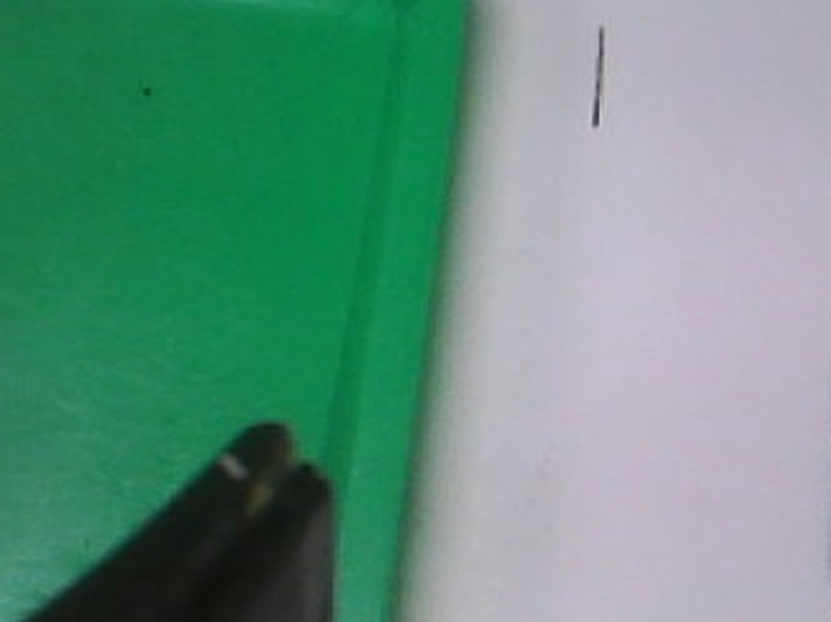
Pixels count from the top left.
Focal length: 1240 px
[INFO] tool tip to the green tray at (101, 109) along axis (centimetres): 25.2
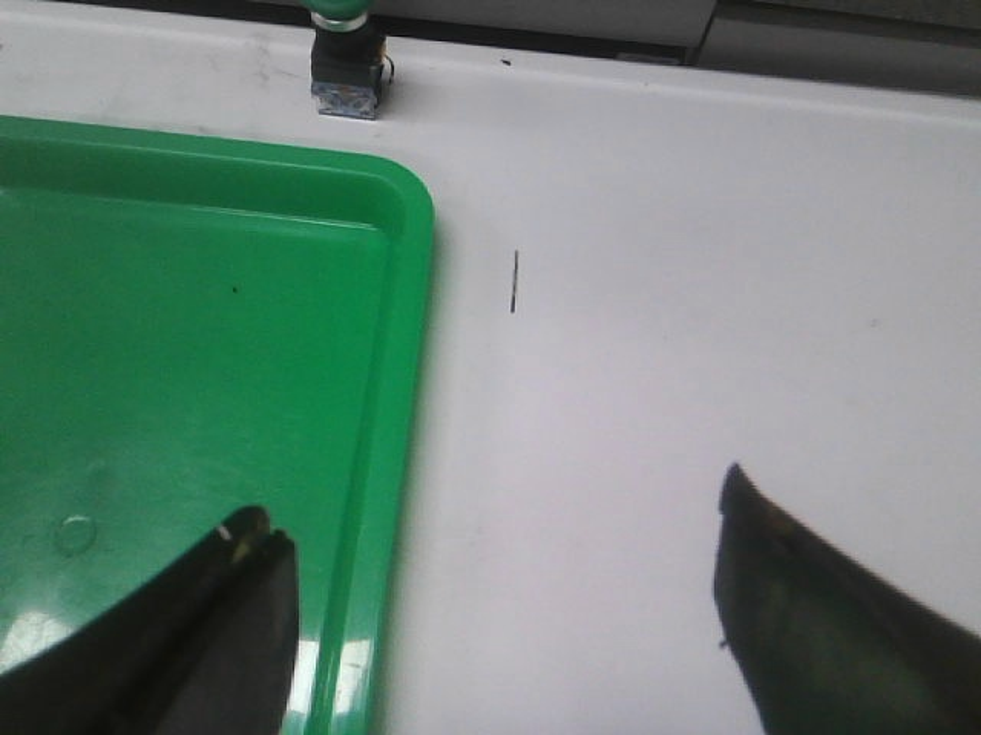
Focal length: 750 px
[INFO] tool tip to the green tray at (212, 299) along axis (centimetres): 25.0
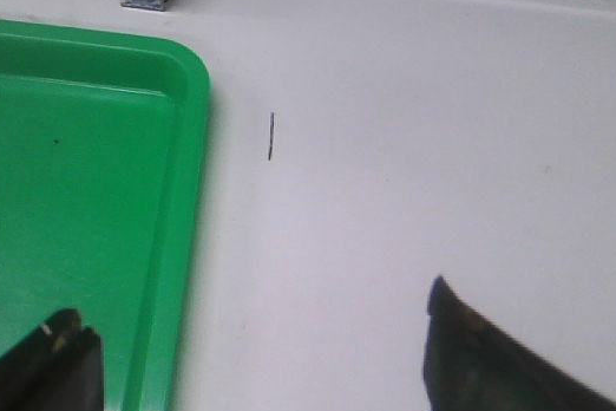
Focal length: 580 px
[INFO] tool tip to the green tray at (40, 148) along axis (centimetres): 25.1
